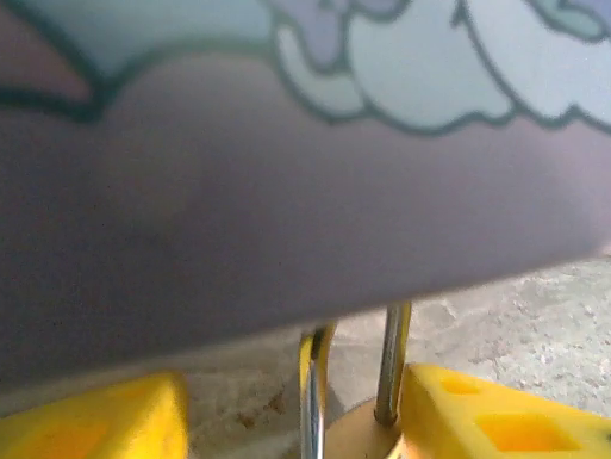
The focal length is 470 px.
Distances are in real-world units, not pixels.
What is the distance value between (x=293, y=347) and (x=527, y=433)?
5.1 cm

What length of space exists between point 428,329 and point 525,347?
0.044m

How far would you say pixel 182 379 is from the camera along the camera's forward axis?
9.2cm

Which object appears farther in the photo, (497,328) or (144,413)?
(497,328)

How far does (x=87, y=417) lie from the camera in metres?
0.070

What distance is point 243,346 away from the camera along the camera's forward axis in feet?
0.336

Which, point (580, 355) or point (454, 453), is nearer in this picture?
point (454, 453)

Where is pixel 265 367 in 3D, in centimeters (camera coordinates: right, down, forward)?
(-0.9, 3.1, 10.5)

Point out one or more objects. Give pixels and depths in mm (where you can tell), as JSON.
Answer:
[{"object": "pastel tin", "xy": [255, 167]}, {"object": "brass padlock", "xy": [354, 452], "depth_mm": 96}]

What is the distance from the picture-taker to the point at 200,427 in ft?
0.317

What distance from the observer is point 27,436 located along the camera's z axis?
0.064 m

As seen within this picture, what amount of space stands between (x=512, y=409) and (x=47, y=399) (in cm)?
7.8

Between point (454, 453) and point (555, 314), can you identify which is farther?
point (555, 314)

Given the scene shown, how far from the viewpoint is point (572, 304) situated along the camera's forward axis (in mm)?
167

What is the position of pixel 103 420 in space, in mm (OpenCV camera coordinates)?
(-30, 29, 69)

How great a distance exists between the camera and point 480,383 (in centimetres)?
8.2

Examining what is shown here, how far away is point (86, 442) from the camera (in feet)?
0.219
